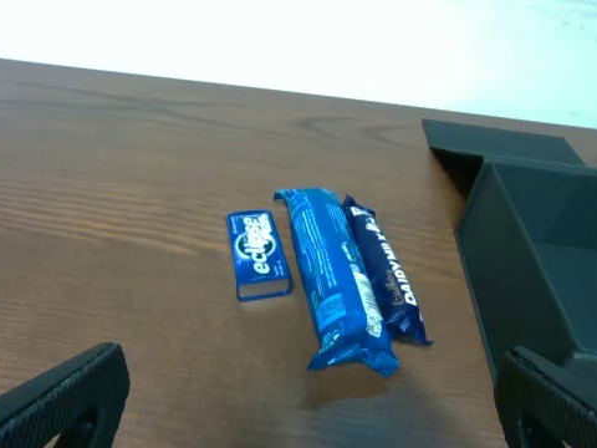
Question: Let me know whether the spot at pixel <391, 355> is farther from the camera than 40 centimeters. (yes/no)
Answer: no

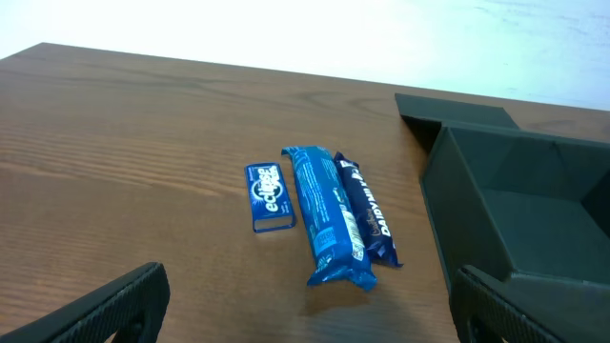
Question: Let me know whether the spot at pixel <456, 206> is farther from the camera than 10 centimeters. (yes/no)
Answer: yes

